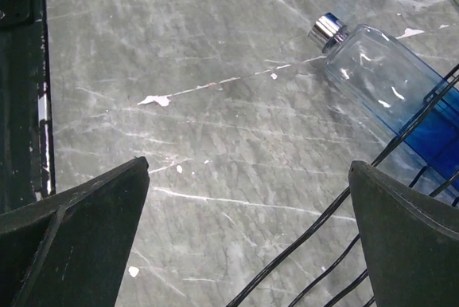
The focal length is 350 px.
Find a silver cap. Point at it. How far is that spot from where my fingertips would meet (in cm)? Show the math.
Where the fingertips would meet: pixel (246, 167), depth ≈ 14.9 cm
Silver cap: pixel (327, 33), depth ≈ 32.2 cm
Forward = object depth − fingertip depth = 32.2 − 14.9 = 17.3 cm
Right of the fingertips ≈ 6.8 cm
Down from the fingertips ≈ -10.3 cm
Distance = √(forward² + right² + down²) = √(17.3² + 6.8² + (-10.3)²) = 21.3 cm
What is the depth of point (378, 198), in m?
0.111
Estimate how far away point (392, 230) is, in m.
0.099
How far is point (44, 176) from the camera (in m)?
0.367
